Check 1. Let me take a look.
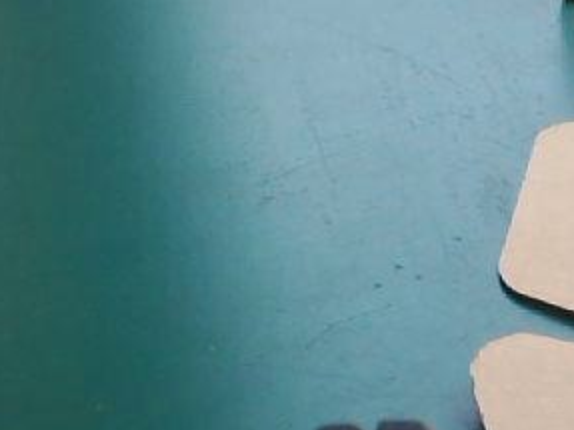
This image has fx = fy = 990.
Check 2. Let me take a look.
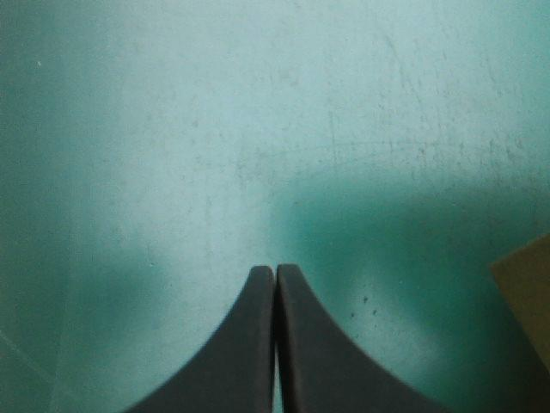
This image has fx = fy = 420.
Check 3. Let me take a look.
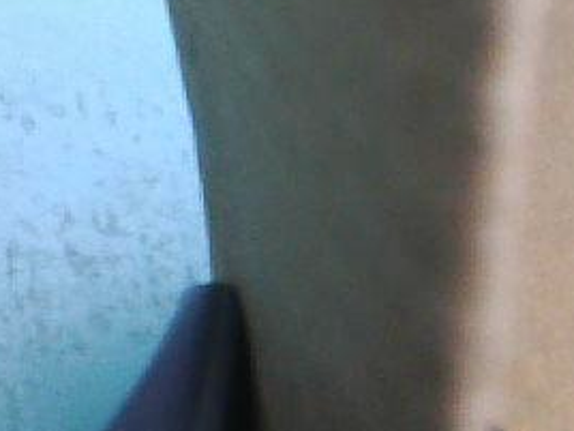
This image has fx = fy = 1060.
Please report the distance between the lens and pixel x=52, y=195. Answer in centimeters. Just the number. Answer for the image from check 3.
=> 36.5
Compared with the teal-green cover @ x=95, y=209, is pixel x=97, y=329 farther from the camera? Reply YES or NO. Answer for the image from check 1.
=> NO.
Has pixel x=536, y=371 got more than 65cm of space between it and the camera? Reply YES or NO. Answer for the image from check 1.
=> NO.
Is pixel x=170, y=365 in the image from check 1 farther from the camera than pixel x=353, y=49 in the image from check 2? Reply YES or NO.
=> YES.
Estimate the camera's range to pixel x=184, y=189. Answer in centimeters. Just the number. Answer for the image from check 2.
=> 24.2
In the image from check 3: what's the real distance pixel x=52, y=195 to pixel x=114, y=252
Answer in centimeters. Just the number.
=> 2.9
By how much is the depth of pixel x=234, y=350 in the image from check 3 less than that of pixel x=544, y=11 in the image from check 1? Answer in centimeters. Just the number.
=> 46.3
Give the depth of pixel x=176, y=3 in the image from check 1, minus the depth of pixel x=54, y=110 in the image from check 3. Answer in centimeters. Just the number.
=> 25.4
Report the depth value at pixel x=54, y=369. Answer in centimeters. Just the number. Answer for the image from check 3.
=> 34.6
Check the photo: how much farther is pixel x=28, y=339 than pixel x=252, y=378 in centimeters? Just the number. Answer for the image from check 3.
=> 24.1
